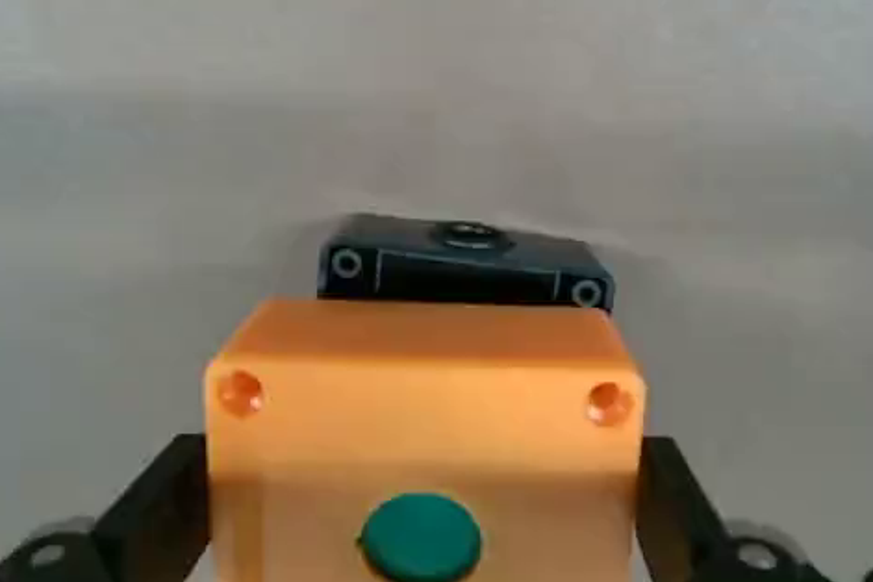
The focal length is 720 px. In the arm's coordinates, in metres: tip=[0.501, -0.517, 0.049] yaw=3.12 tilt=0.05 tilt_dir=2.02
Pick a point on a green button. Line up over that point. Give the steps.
Green button: at (419, 542)
Where the gripper would land: (430, 447)
Error right in the picture ≈ -0.001 m
Error up in the picture ≈ -0.004 m
Picture right, in the arm's axes = (cos(yaw), sin(yaw)) = (cos(3.12), sin(3.12)) = (-1.000, 0.022)
Picture up, in the arm's axes = (-sin(yaw), cos(yaw)) = (-0.022, -1.000)
Move = error right · picture right + error up · picture up = -0.001 · (-1.000, 0.022) + (-0.004) · (-0.022, -1.000) = (0.001, 0.004) m
Target = tip + move = (0.501, -0.517) + (0.001, 0.004) = (0.502, -0.513) m
Length of the move = √(0.001² + 0.004²) = 0.004 m
Lined up before moving (within 0.02 m)? 0.004 < 0.02, so yes
